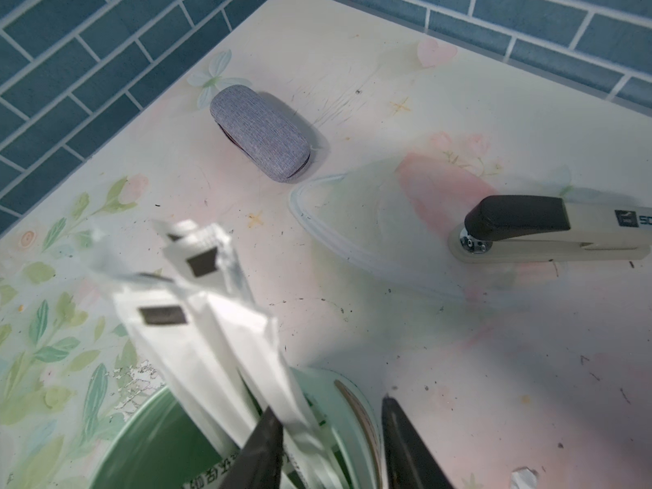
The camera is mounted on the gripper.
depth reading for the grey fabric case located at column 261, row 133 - 32.0cm.
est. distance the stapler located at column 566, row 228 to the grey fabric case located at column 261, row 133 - 29.8cm.
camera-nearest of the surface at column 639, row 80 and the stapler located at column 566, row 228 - The stapler located at column 566, row 228.
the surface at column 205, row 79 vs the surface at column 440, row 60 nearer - The surface at column 440, row 60.
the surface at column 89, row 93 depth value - 42.0cm.
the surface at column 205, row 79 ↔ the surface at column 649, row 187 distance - 55.2cm.
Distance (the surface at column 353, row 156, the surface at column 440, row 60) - 17.4cm.
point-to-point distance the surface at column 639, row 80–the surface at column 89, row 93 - 70.3cm.
